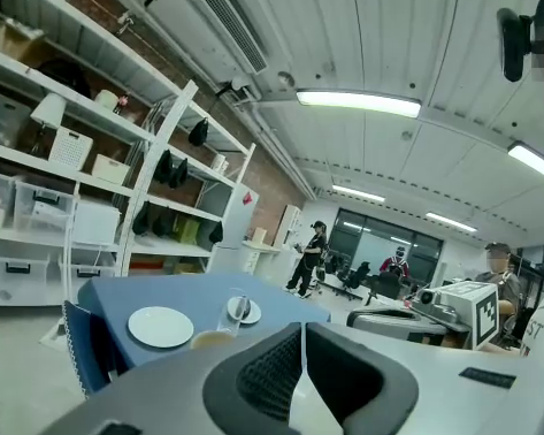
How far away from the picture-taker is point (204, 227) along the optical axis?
2071mm

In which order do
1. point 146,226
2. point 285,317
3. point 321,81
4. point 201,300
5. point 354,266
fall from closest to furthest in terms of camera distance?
point 201,300 < point 285,317 < point 146,226 < point 321,81 < point 354,266

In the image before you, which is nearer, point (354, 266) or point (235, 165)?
point (235, 165)

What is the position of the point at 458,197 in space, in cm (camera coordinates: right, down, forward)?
(351.4, -51.7, 222.6)

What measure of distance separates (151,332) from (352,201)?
548.9 centimetres

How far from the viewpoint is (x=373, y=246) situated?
4555mm

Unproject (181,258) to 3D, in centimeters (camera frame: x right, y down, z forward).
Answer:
(-121.4, 51.3, 218.3)

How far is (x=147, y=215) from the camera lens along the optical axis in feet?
4.107

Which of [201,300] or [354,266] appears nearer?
[201,300]

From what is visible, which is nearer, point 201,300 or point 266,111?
point 201,300

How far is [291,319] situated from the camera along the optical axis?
59.8 cm

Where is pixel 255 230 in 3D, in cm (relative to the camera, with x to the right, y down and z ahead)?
(-34.8, 28.1, 374.5)

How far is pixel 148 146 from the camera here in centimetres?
129.3

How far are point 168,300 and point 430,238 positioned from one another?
5936 mm

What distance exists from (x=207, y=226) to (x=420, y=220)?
5.479 m

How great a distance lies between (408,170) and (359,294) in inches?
136.88

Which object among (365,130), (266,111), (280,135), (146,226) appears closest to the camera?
(146,226)

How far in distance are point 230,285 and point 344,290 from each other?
4546 mm

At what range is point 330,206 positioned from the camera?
17.013ft

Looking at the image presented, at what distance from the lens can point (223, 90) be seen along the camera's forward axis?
170.1 centimetres

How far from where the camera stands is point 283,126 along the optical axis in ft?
9.846

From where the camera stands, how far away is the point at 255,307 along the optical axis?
582 mm

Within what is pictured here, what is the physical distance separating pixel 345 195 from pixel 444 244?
133.71 inches
